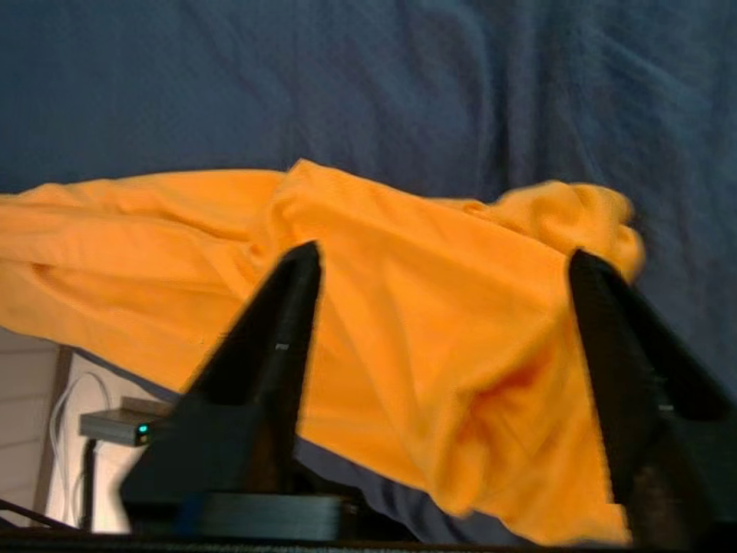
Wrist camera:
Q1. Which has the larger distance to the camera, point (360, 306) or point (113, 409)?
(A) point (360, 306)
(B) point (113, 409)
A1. B

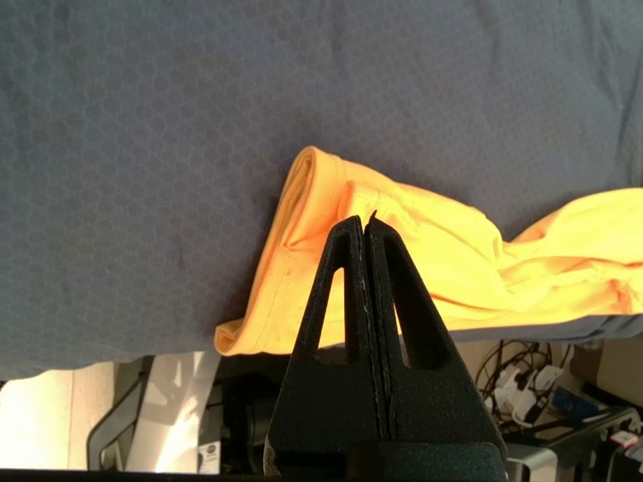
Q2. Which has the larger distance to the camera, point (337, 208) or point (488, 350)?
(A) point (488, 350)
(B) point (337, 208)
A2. A

